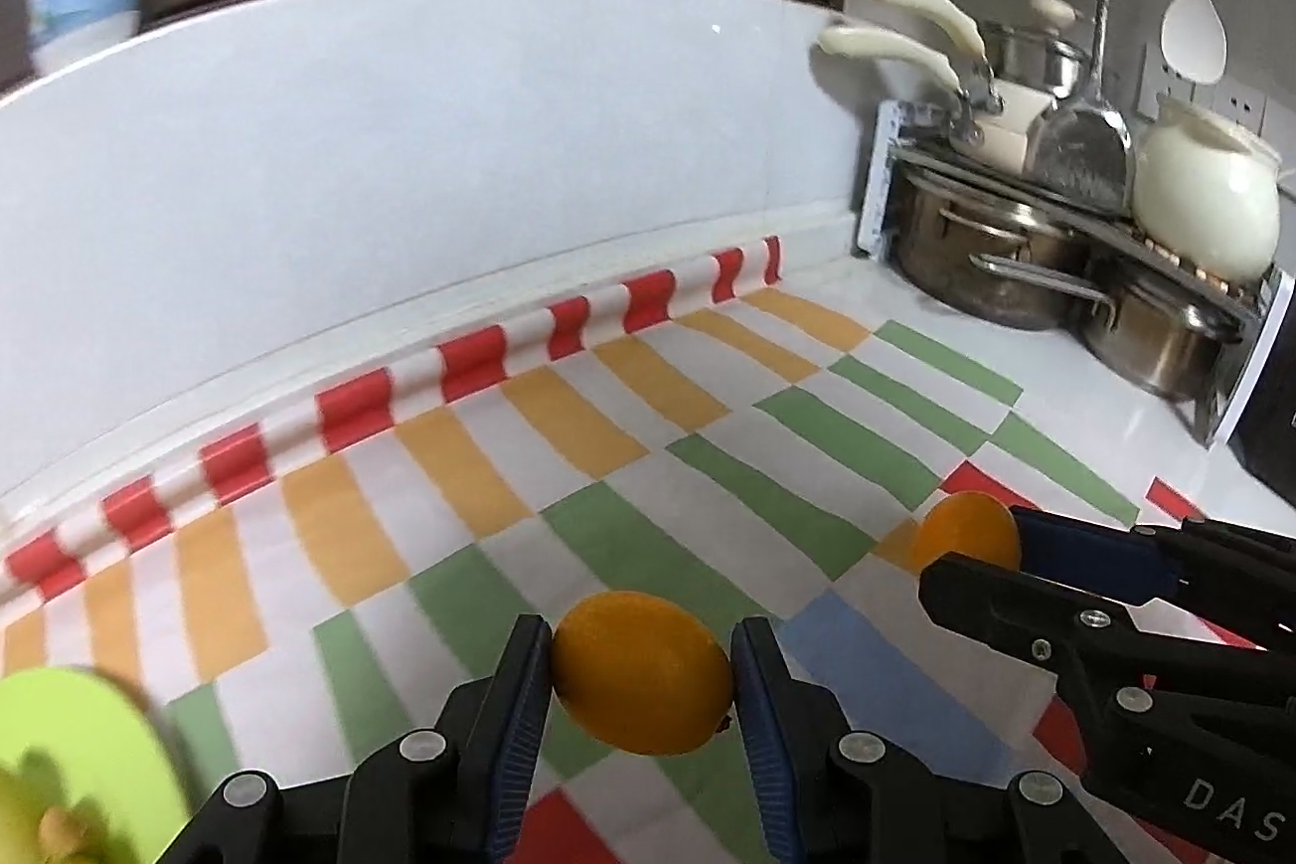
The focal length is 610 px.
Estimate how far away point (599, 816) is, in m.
0.18
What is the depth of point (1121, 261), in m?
0.41
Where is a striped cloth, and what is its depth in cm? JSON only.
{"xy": [755, 454], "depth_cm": 32.1}
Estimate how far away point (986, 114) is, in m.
0.40
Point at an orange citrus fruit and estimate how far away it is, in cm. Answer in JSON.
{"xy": [639, 674], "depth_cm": 10.5}
